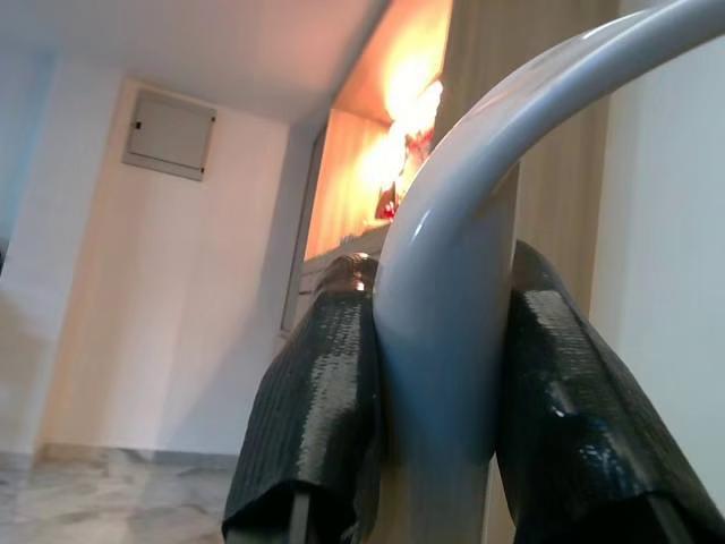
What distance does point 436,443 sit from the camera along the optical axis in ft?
0.234

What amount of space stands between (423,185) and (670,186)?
3.145 ft

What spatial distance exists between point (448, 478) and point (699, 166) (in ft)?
3.109

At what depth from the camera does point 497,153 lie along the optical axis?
6.1 cm

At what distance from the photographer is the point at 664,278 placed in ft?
2.717

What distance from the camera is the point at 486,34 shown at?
36.01 inches

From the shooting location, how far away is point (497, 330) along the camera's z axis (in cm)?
6.6

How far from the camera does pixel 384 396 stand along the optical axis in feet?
0.232

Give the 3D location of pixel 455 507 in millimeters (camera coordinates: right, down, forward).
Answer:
(16, 41, 77)

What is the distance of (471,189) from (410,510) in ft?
0.183

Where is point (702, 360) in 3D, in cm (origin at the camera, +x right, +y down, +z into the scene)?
(56.6, 16.1, 76.4)

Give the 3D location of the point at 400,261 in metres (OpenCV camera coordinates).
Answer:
(0.005, 0.000, 0.064)

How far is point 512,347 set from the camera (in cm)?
6.5

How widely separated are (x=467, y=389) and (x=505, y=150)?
3.5cm

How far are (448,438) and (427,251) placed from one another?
1.19 inches

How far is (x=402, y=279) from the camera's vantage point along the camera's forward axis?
6.4 cm

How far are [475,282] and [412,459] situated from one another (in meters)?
0.032

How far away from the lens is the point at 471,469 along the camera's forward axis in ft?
0.243
